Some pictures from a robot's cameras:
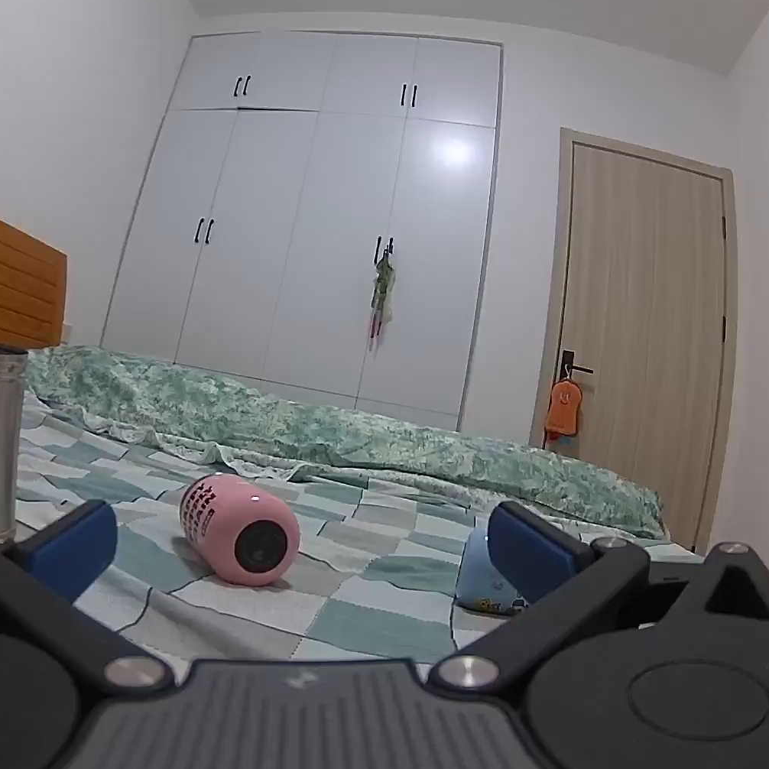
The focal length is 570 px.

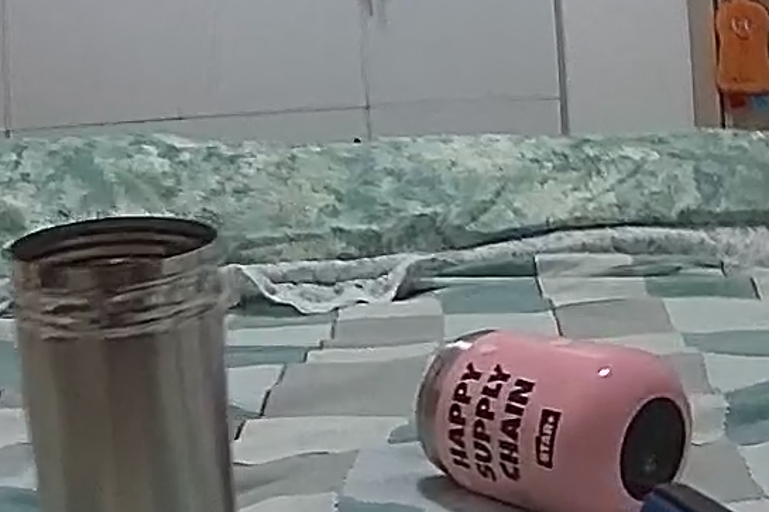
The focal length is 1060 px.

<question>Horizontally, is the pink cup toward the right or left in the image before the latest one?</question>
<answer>Left</answer>
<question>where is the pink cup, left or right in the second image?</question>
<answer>Right</answer>
